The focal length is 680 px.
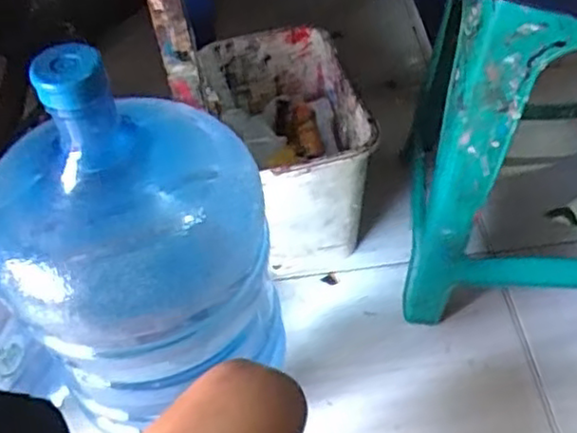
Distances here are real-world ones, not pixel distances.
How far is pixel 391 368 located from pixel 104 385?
1.224 ft

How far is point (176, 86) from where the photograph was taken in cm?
71.4

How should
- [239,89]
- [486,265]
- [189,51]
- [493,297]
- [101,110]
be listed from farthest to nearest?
[239,89] > [493,297] > [486,265] > [189,51] > [101,110]

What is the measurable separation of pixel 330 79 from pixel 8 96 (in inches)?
26.31

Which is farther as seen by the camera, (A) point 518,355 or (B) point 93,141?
(A) point 518,355

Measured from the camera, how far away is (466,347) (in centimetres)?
88.1

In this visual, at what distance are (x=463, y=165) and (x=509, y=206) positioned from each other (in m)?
0.357

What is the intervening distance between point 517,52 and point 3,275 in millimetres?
503

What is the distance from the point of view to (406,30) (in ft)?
4.622

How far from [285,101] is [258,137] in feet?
0.389

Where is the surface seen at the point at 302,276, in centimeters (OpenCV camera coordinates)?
(2.0, 8.8, 98.6)

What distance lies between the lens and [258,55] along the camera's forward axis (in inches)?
39.35

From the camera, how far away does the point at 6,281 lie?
595 millimetres

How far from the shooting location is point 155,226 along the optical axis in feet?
1.967

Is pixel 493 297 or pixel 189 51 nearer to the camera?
pixel 189 51

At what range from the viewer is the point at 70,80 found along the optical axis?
534 millimetres

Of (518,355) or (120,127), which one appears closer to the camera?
(120,127)

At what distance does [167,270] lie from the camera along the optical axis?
596mm

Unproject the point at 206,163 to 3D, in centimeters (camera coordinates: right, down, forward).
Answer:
(-7.9, -5.1, 66.0)

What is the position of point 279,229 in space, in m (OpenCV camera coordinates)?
(-0.012, 0.017, 0.894)

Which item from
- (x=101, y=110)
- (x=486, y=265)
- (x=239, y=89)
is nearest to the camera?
(x=101, y=110)

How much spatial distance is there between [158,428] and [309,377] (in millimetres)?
343

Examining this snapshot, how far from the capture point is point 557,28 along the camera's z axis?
59.4cm
